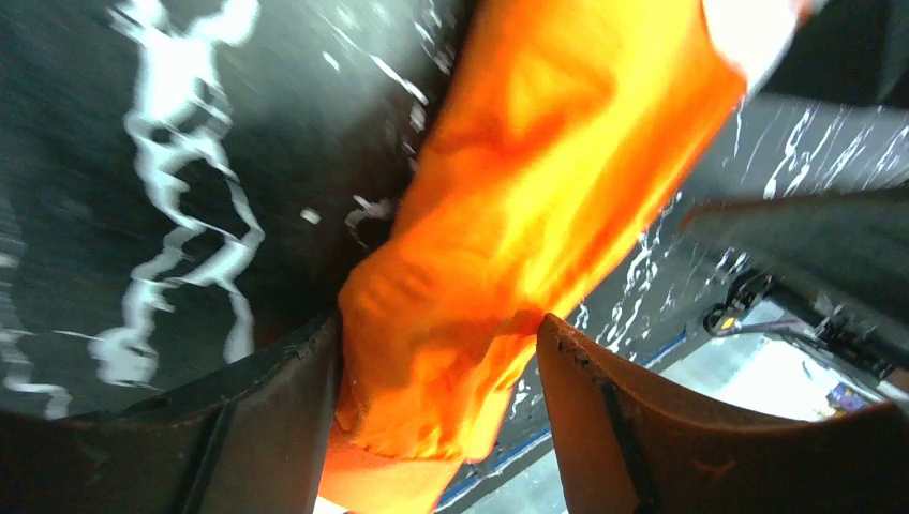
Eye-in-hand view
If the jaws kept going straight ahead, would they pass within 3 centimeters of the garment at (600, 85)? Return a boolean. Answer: false
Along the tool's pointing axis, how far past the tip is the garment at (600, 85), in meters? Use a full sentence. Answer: Looking down the gripper's axis, the fingertips are behind the garment at (600, 85) by 0.014 meters.
